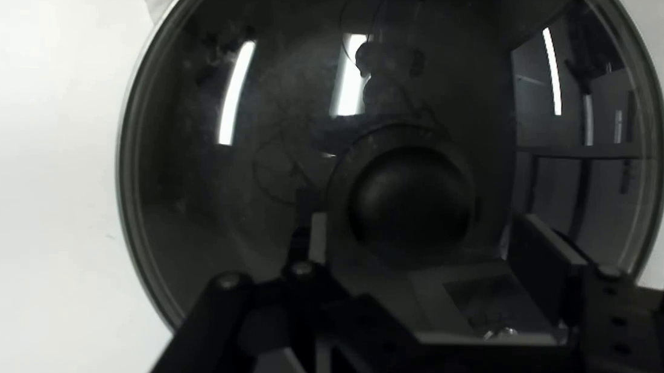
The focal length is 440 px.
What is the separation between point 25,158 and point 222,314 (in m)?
0.313

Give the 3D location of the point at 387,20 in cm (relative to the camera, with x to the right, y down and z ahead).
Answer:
(3.5, -10.6, 28.1)

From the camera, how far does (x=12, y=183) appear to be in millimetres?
336

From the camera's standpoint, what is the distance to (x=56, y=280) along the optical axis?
0.347 m

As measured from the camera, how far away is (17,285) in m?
0.348

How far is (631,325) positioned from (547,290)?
0.047m

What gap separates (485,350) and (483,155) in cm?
21.0

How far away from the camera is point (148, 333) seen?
353 mm

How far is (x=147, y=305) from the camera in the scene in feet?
1.147

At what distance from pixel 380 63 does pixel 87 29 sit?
0.212 metres

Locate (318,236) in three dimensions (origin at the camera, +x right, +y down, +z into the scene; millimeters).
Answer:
(-4, 16, 144)

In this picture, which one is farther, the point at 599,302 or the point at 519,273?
the point at 519,273

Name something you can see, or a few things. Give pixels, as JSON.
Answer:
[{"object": "knob", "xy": [410, 195]}]

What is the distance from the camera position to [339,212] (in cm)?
21.4

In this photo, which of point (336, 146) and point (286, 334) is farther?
point (336, 146)

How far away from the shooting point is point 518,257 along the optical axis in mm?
161

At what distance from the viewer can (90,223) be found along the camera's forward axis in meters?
0.341

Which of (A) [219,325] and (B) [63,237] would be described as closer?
(A) [219,325]
